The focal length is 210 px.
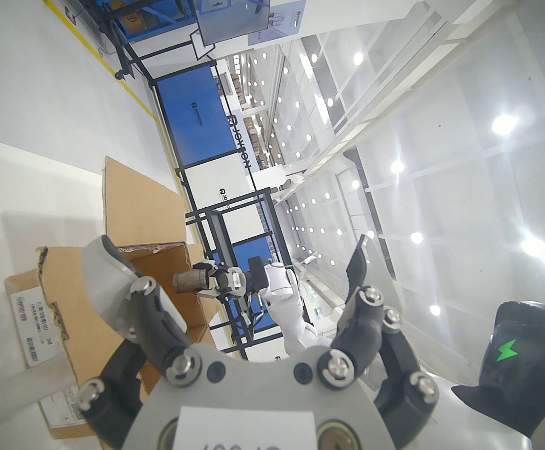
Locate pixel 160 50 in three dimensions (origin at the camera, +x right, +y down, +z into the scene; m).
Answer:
(-1.344, -2.412, 2.591)

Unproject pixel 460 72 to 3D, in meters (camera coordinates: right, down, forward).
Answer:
(3.469, -2.719, 3.147)

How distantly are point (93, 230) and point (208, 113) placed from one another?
330.5 cm

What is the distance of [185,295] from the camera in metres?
0.534

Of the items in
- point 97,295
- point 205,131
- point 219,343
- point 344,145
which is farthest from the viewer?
point 344,145

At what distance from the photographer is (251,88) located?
5540mm

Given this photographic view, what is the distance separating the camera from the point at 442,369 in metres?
4.050

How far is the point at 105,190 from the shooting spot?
250 mm

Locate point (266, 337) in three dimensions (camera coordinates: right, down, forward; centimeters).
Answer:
(3.5, 60.0, 111.5)

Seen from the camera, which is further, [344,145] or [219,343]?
[344,145]

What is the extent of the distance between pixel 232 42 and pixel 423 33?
308.6 centimetres

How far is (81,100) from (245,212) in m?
2.278

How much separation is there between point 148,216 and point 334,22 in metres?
4.213

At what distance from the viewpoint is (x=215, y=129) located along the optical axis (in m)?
3.168

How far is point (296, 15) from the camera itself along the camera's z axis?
2.614 metres

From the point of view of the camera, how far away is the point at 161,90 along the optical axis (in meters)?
3.158

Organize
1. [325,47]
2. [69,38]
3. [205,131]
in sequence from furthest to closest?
[325,47] → [205,131] → [69,38]

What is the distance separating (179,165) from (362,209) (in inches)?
174.39

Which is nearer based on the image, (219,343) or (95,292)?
(95,292)

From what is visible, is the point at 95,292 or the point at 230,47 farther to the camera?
the point at 230,47

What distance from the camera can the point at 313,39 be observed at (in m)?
4.106

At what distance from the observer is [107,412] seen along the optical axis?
60mm

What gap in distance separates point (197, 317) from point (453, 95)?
5.251 m
